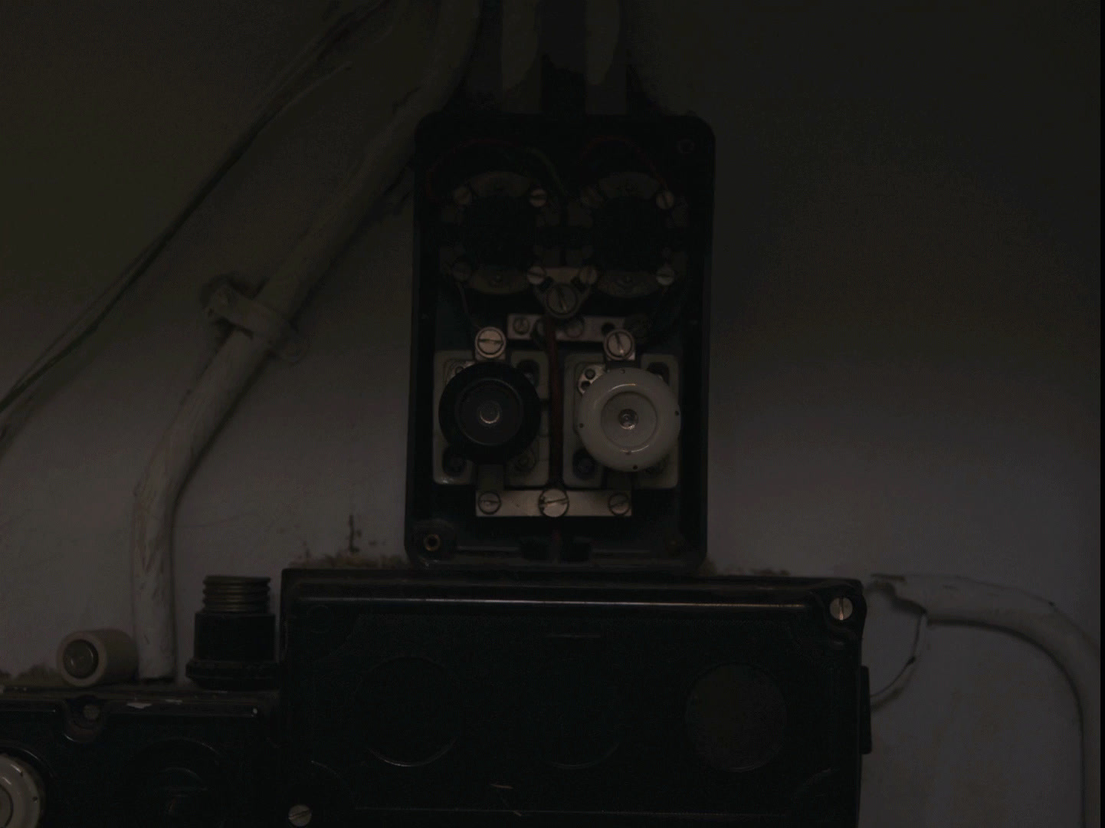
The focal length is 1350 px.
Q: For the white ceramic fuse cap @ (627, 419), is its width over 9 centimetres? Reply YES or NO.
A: NO
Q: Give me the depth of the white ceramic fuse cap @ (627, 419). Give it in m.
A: 0.512 metres
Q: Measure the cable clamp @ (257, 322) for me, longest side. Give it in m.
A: 0.046 metres
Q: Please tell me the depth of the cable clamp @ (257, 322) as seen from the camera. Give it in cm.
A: 56.6 centimetres
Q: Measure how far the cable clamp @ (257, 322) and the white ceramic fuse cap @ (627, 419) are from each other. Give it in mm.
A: 166 millimetres
